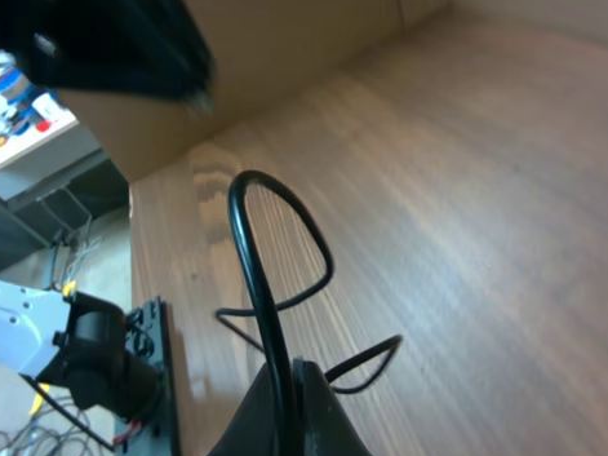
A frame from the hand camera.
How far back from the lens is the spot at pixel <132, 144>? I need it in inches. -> Around 33.5 in.
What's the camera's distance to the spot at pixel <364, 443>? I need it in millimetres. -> Somewhere near 379 mm.
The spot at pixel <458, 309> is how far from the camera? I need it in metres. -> It's 0.430 m away.
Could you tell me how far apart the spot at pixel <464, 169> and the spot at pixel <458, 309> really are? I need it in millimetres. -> That's roughly 210 mm.
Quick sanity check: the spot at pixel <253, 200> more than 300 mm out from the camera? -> Yes.
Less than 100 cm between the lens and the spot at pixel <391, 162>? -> Yes.
